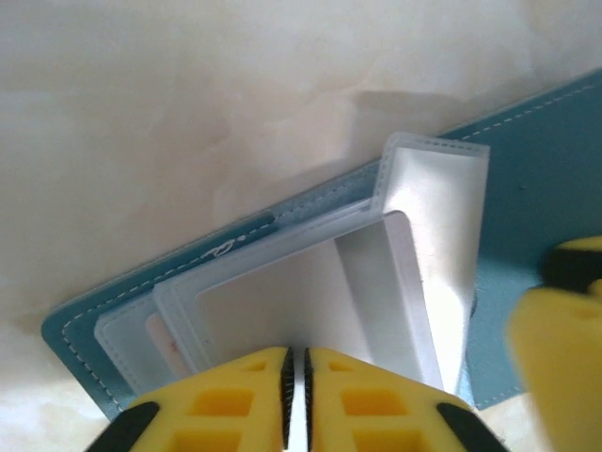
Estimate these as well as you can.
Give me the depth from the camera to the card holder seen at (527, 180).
4.1 in

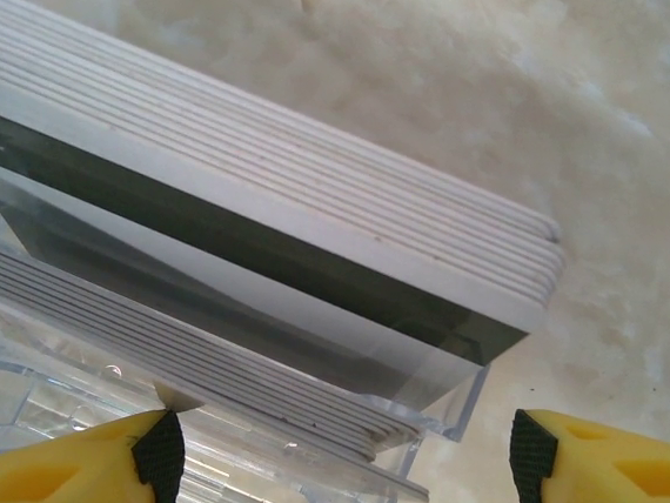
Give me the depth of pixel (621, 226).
6.9 in

